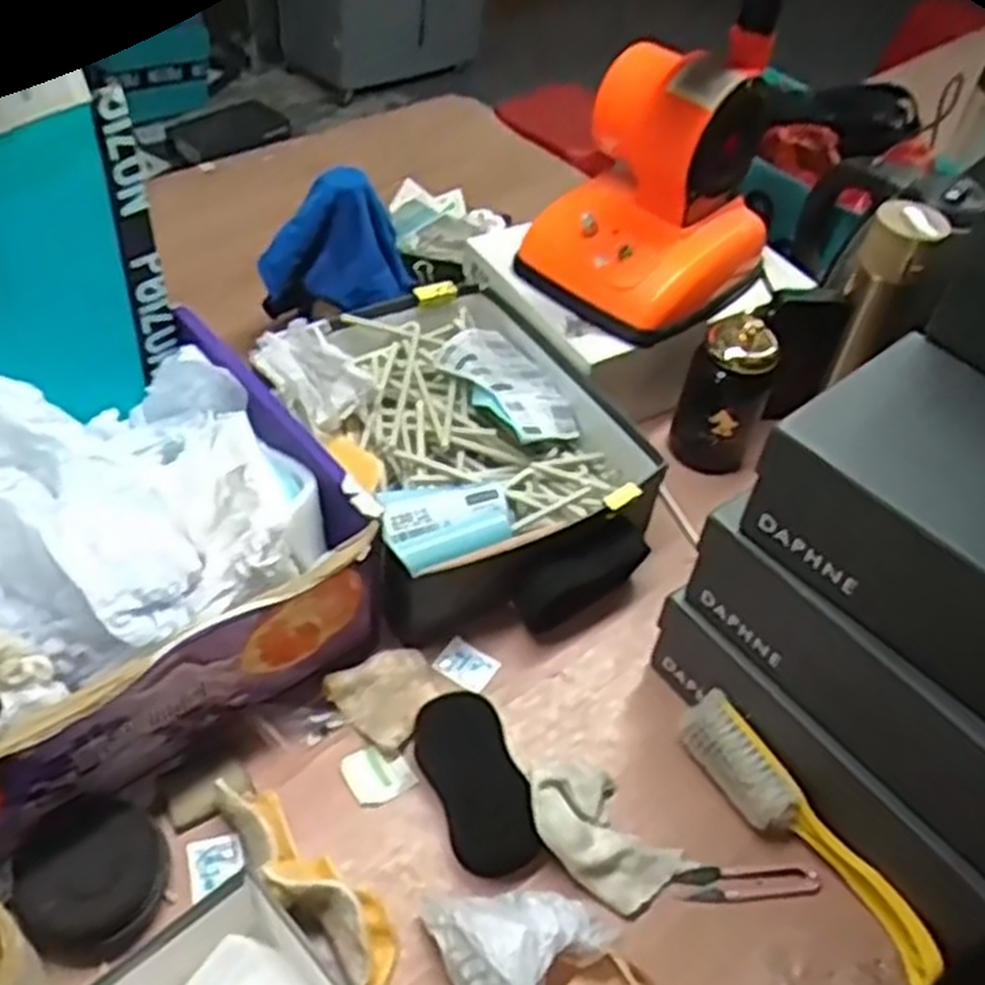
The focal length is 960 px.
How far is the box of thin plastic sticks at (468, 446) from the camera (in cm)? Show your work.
Edge pixels: (466, 288), (550, 631)
Actual size ≈ 31.9 cm
Apparent size = √((550 - 466)² + (631 - 288)²) = 353 px
Depth = focal length × actual size / apparent size = 960 × 31.9 / 353 = 86.8 cm
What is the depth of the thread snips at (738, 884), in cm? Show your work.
Edge pixels: (674, 883), (821, 882)
Actual size ≈ 10.3 cm
Apparent size = √((821 - 674)² + (883 - 882)²) = 147 px
Depth = focal length × actual size / apparent size = 960 × 10.3 / 147 = 67.3 cm
